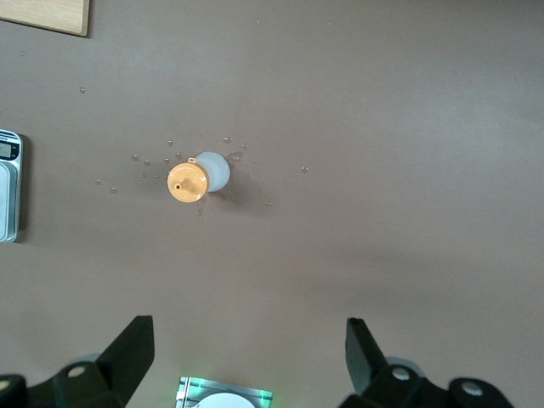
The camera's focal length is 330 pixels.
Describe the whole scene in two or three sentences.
A small container with a yellow-orange cap and a pale body sits on a plain grey-brown surface, with droplets scattered around it. A pale wooden-looking corner shows at the top left, a light blue and silver object is cut off at the left edge, and a teal-and-white object is partly visible at the bottom. Two black gripper fingers reach in from the bottom corners.
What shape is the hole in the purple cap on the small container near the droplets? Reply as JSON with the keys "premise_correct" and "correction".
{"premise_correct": false, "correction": "The cap is yellow-orange, not purple, and it has a raised tip rather than a clear hole."}
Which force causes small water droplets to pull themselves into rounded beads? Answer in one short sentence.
Surface tension pulls small water droplets into rounded beads.
What distance separates the spot at pixel (x=154, y=299) from the camera? (Unit: mm) Format: JSON
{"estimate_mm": 642}
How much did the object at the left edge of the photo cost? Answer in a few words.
Can't tell from the photo.
What's the camera depth reading for the spot at pixel (x=507, y=71)? (Unit: mm) Format: JSON
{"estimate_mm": 556}
